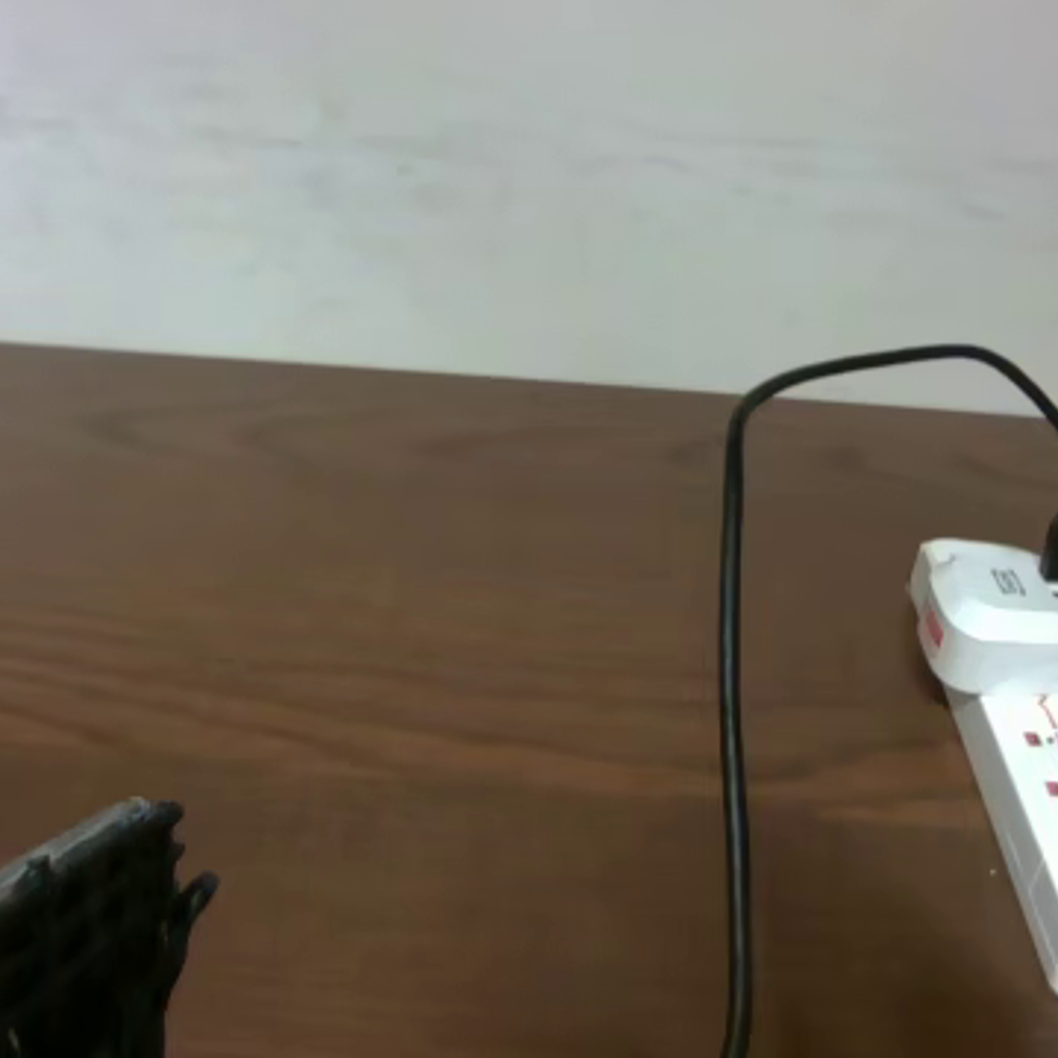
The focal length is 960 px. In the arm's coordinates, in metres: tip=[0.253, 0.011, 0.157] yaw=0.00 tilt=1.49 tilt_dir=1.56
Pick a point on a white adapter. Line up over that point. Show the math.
White adapter: pixel (1027, 642)
Going straight down, the gripper lands: below the image
Offset right in the image ≈ 0.142 m
Offset up in the image ≈ 0.200 m
Image right, in the arm's axes = (cos(yaw), sin(yaw)) = (cos(0.00), sin(0.00)) = (1.000, 0.000)
Image up, in the arm's axes = (-sin(yaw), cos(yaw)) = (0.000, 1.000)
Move = offset right * image right + offset up * image up = 0.142 * (1.000, 0.000) + 0.200 * (0.000, 1.000) = (0.142, 0.200) m
New position = tip + move = (0.253, 0.011) + (0.142, 0.200) = (0.395, 0.211) m
Length of the move = sqrt(0.142^2 + 0.200^2) = 0.245 m
Lined up before the move (within 0.02 m)? 0.245 >= 0.02, so no
